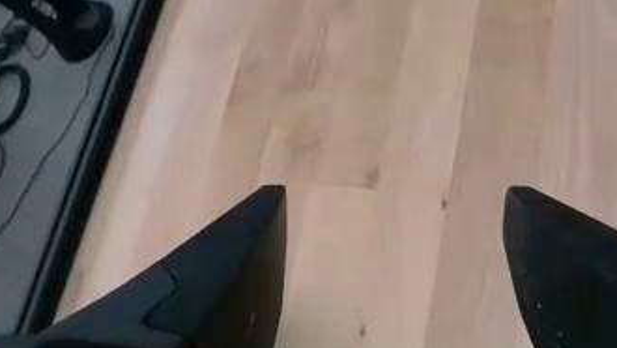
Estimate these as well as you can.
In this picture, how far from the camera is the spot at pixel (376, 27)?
approximately 0.409 meters
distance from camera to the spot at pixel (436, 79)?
approximately 0.370 meters
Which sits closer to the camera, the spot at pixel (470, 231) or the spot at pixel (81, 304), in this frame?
the spot at pixel (470, 231)
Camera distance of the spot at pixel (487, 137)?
approximately 0.341 meters
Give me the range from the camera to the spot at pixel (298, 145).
approximately 0.412 meters
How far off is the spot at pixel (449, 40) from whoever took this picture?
approximately 0.374 meters
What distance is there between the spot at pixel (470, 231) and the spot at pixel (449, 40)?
approximately 0.123 meters
